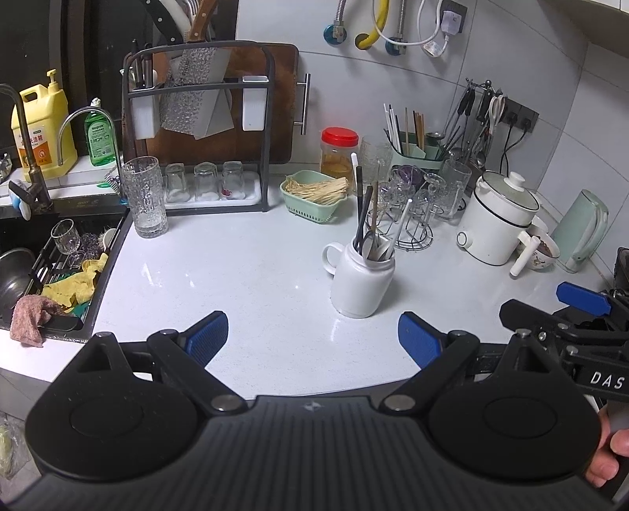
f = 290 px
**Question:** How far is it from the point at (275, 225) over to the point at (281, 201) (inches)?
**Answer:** 3.7 in

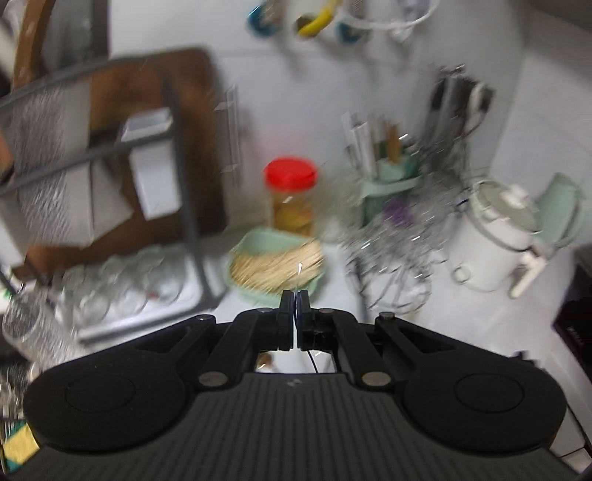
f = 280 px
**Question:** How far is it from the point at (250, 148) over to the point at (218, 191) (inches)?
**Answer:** 4.2 in

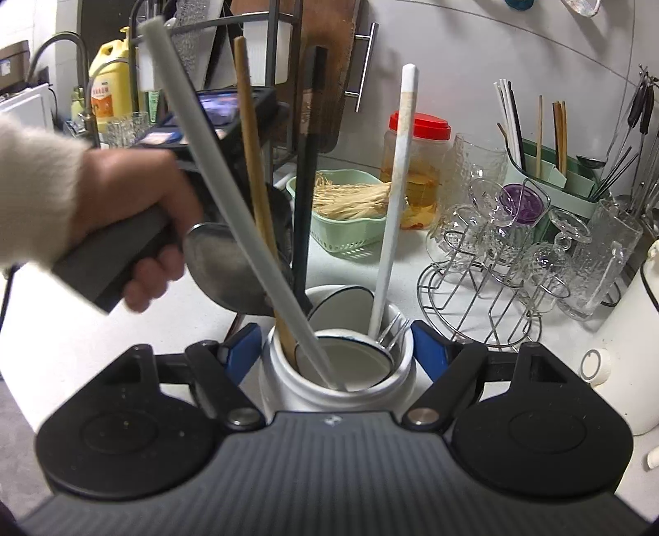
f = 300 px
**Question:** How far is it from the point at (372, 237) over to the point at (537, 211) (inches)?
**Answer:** 8.2 in

